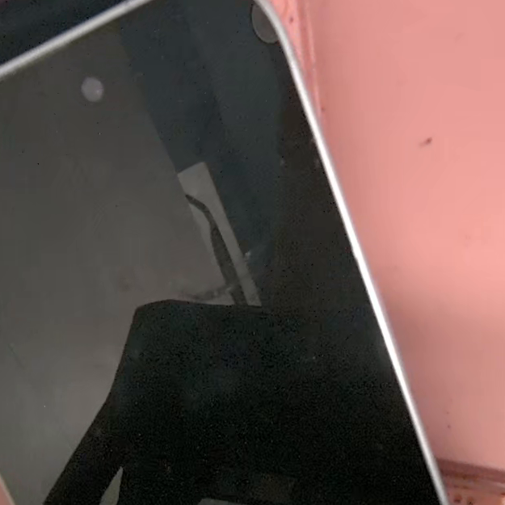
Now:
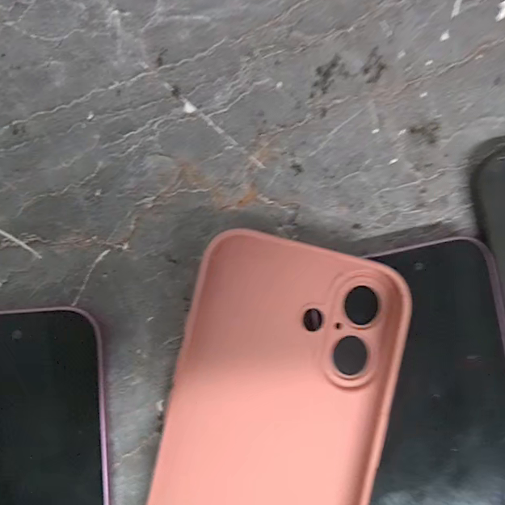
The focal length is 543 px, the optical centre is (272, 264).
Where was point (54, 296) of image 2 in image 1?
out of view
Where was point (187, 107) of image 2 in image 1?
out of view
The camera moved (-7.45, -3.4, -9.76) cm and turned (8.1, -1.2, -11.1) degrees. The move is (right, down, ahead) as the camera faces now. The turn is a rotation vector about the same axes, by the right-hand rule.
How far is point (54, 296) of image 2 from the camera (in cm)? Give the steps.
Match in image 1: out of view, so can't triangulate
Estimated depth ≈ 20.0 cm
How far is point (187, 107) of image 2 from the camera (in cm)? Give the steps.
Match in image 1: out of view, so can't triangulate
Estimated depth ≈ 21.0 cm
